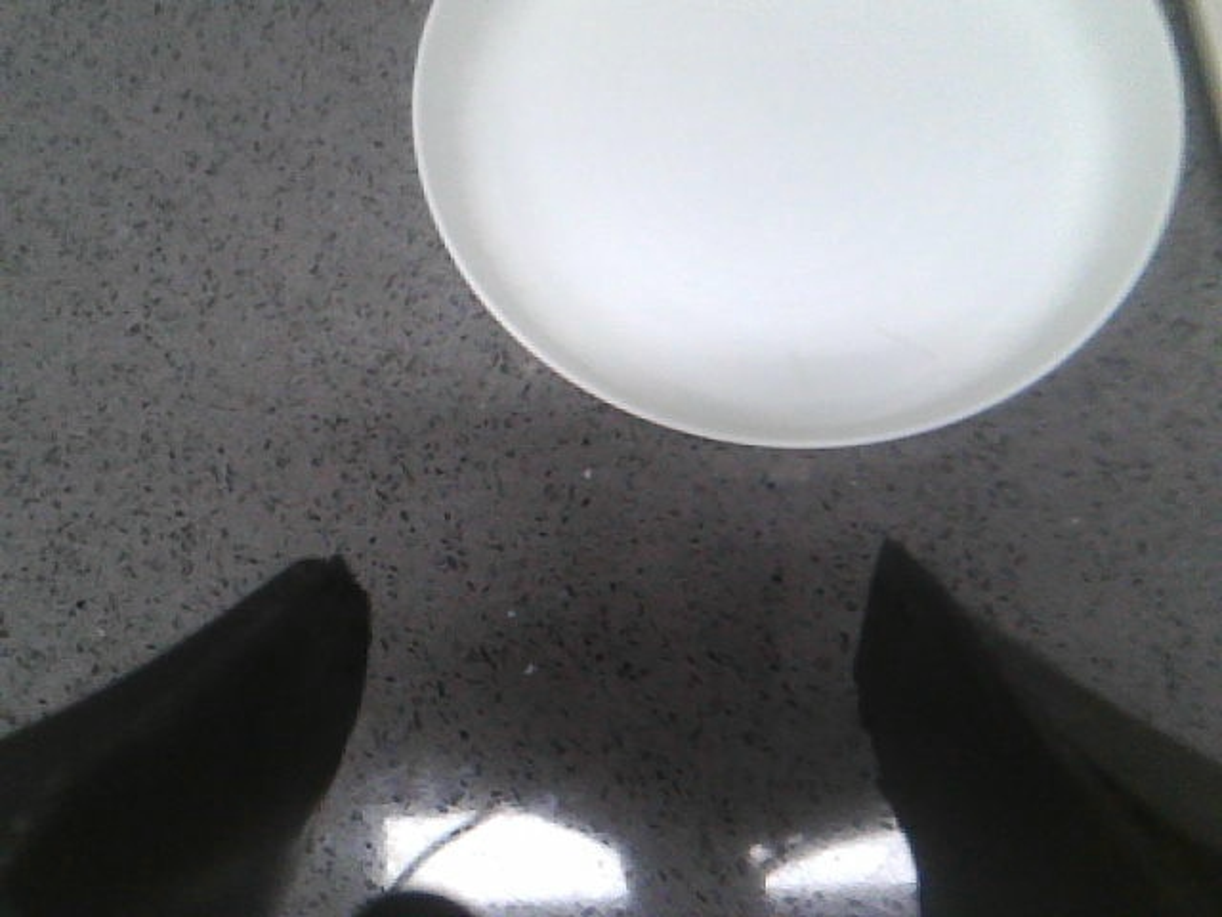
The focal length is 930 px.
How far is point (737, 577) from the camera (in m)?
0.217
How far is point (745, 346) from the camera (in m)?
0.231
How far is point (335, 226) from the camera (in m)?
0.252
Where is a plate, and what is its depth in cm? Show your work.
Pixel: (770, 220)
Edge pixels: (436, 223), (1163, 223)
Size in the image = 1163 − 436 = 727 px
True size ≈ 17.1 cm
Depth = focal length × true size ÷ size in the image = 930 × 17.1 ÷ 727 = 21.9 cm
